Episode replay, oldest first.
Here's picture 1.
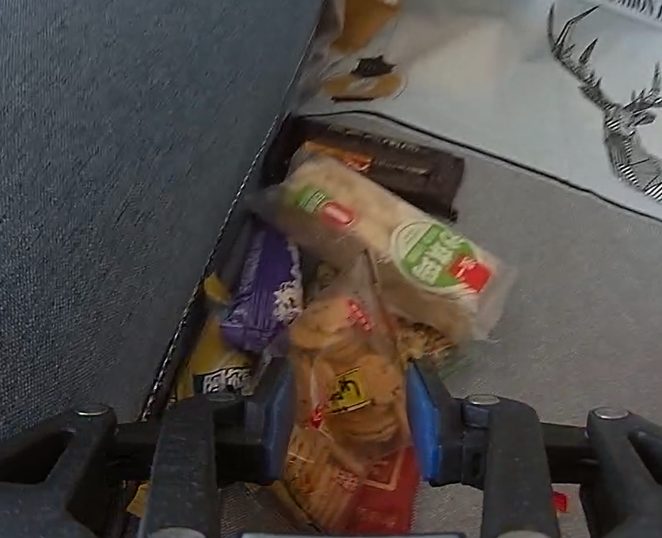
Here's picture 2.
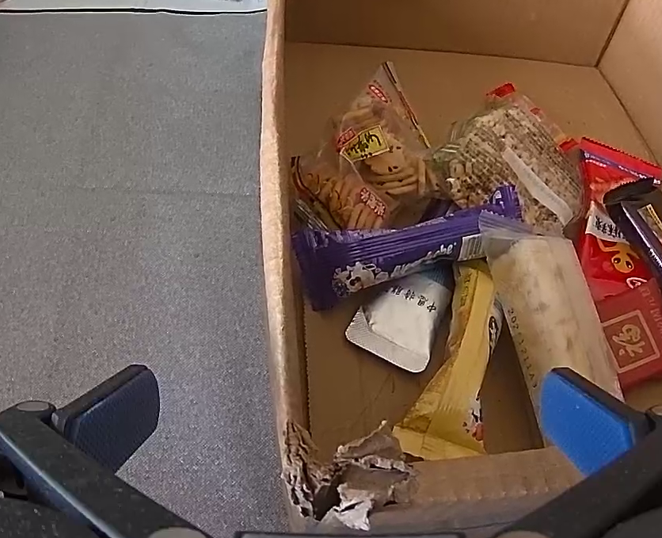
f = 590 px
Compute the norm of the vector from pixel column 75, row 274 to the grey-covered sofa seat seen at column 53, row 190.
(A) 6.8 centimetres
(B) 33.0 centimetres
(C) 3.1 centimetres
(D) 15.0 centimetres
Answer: A
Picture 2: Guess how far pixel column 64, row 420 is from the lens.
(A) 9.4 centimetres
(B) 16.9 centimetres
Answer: A
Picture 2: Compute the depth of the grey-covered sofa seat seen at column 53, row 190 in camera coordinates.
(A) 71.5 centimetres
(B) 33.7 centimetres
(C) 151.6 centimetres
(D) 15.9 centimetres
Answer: B
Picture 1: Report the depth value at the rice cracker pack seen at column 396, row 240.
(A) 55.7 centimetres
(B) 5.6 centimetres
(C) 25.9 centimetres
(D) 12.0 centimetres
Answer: C
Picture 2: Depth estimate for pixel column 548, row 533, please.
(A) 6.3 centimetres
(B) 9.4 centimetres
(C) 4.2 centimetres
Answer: A
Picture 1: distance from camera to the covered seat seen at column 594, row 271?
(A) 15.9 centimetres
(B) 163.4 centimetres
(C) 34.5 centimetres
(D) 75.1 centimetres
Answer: C
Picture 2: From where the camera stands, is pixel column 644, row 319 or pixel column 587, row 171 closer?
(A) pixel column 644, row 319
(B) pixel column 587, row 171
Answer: A
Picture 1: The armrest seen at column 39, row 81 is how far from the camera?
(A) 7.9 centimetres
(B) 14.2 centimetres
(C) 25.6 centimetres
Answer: B
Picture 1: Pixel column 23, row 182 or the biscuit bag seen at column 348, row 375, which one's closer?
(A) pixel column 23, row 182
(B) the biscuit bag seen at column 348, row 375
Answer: A
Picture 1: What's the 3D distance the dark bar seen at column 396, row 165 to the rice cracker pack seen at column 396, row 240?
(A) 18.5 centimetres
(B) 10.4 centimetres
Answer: B
